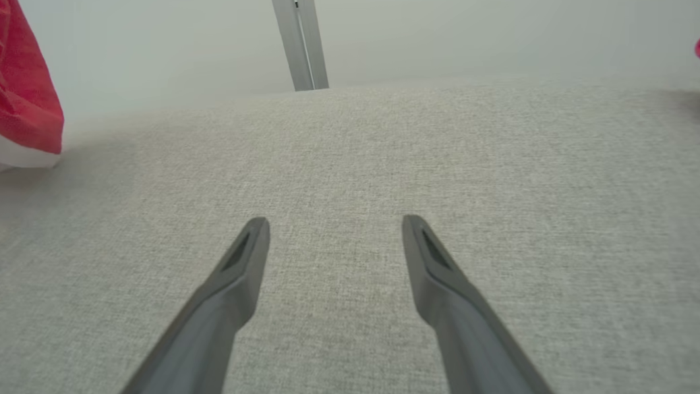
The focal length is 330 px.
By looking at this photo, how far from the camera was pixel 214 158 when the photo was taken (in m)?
0.25

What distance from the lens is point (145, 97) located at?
750 millimetres

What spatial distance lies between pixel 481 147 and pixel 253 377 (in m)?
0.18

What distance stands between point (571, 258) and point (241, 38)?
25.88 inches

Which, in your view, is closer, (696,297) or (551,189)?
(696,297)

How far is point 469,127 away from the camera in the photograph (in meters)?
0.24

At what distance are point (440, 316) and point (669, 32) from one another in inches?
27.48

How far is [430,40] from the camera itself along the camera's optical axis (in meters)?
0.58

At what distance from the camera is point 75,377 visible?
137mm

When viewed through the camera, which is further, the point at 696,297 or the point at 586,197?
the point at 586,197

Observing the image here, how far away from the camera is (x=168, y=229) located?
0.20 meters

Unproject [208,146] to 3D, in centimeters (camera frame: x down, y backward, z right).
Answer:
(-4.2, -27.1, -11.8)

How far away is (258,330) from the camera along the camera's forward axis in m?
0.14

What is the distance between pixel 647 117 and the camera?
224mm

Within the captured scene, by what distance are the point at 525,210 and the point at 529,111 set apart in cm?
10.7

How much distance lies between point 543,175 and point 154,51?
0.77 meters

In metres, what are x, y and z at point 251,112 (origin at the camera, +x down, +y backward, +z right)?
(-0.081, -0.317, -0.095)

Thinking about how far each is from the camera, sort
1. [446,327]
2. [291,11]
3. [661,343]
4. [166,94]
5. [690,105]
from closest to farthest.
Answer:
[446,327], [661,343], [690,105], [291,11], [166,94]

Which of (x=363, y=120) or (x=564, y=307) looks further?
(x=363, y=120)

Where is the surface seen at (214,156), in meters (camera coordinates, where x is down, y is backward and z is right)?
(-0.032, -0.258, -0.108)

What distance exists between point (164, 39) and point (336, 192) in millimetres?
665

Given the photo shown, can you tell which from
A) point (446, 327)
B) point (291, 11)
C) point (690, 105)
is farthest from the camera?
point (291, 11)

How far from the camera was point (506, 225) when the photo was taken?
169 mm
